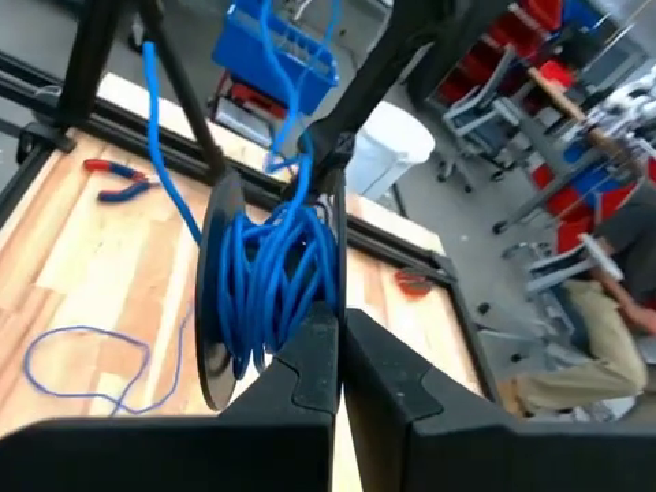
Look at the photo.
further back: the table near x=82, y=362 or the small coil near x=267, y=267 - the table
